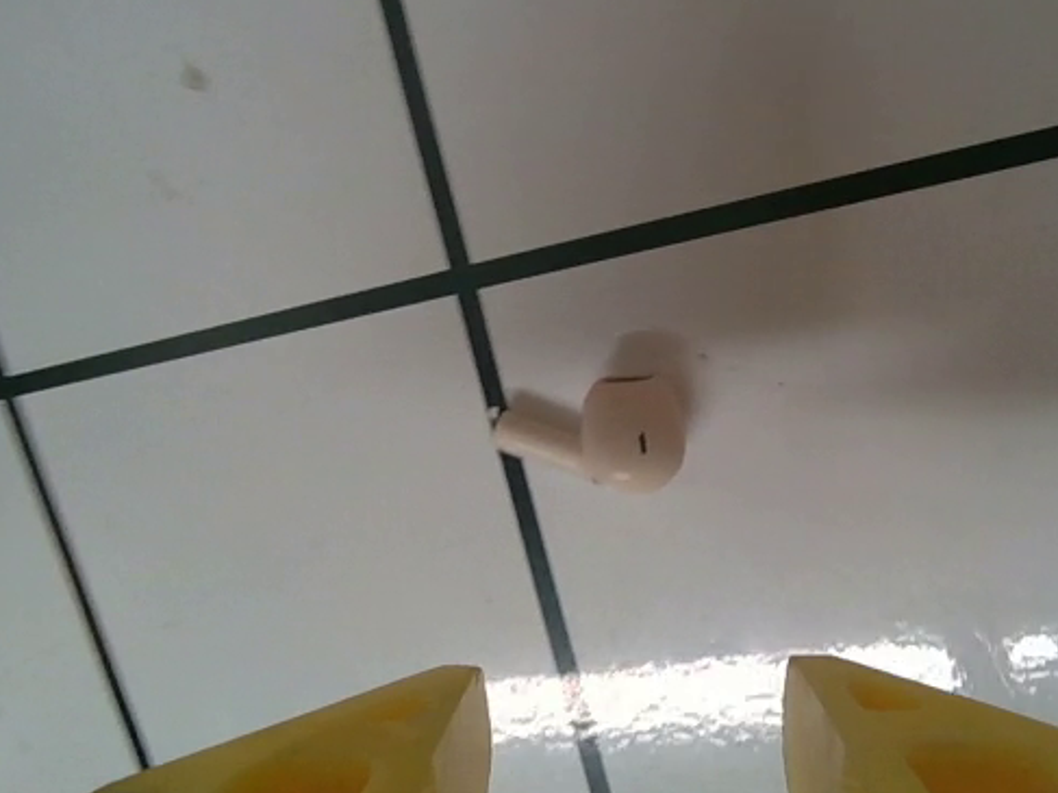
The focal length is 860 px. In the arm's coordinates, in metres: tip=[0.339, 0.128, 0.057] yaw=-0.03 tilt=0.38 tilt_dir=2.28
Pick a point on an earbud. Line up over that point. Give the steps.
Earbud: at (626, 446)
Going straight down, the gripper lands at: (705, 554)
Error right in the image ≈ -0.010 m
Error up in the image ≈ 0.020 m
Image right, in the arm's axes = (cos(yaw), sin(yaw)) = (cos(-0.03), sin(-0.03)) = (1.000, -0.030)
Image up, in the arm's axes = (-sin(yaw), cos(yaw)) = (0.030, 1.000)
Move = error right * image right + error up * image up = -0.010 * (1.000, -0.030) + 0.020 * (0.030, 1.000) = (-0.009, 0.020) m
Goal = tip + move = (0.339, 0.128) + (-0.009, 0.020) = (0.330, 0.148) m
Length of the move = sqrt((-0.009)^2 + 0.020^2) = 0.022 m
Lined up before moving (within 0.02 m)? 0.022 >= 0.02, so no
